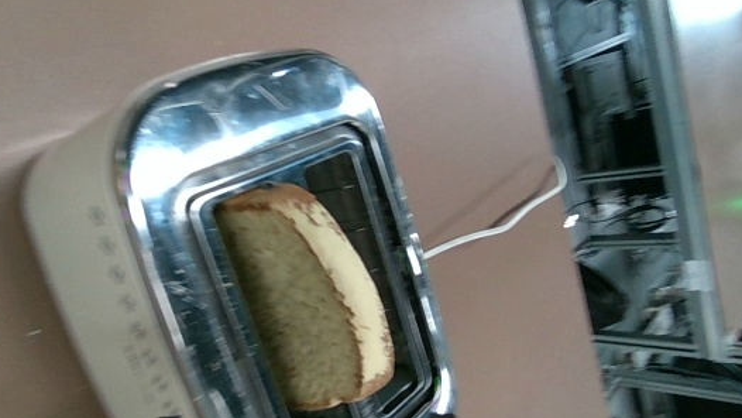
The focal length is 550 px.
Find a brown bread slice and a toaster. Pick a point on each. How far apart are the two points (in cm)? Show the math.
Brown bread slice: pixel (306, 297), depth ~ 23.2 cm
Toaster: pixel (157, 318), depth ~ 21.6 cm
Difference in the image plane ~ 5.9 cm
Depth difference = 23.2 - 21.6 = 1.6 cm
Total distance = sqrt(difference in the image plane**2 + depth difference**2) = sqrt(5.9**2 + 1.6**2) = 6.1 cm
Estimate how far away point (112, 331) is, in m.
0.272
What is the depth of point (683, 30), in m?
1.218
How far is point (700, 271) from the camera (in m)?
1.299
